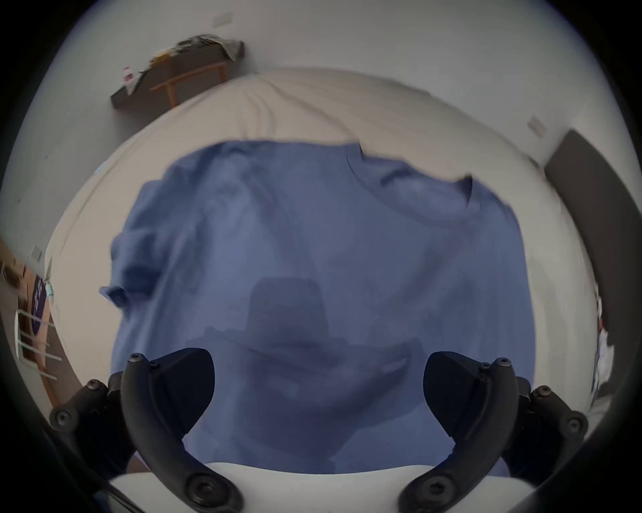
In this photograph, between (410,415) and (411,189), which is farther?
(411,189)

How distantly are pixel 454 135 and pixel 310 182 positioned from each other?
441 mm

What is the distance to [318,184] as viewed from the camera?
19.6 cm

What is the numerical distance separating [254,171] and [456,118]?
0.737 m

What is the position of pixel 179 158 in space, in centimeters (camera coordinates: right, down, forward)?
(-22.4, -15.7, 21.8)

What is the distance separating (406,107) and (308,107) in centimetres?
29.6

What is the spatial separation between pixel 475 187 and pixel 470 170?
72 millimetres

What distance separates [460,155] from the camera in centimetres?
27.5

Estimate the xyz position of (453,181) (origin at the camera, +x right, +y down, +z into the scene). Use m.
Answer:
(0.195, -0.113, 0.222)

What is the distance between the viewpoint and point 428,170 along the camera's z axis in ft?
0.737

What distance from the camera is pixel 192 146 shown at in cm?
23.4

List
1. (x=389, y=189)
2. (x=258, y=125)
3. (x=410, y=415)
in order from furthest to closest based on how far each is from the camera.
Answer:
(x=258, y=125)
(x=389, y=189)
(x=410, y=415)

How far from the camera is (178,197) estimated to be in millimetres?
183

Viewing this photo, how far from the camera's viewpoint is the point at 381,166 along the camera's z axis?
213 mm

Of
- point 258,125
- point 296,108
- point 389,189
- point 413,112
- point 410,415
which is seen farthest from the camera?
point 413,112

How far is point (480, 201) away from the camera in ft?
0.677

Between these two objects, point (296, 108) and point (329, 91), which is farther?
point (329, 91)

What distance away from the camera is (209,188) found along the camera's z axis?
0.191 metres

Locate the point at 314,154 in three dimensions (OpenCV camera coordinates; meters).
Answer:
(-0.008, -0.129, 0.216)

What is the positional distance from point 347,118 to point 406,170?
176mm

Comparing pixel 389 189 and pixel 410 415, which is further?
pixel 389 189

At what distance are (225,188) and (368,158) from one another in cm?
18.0

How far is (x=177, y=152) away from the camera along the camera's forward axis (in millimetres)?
228
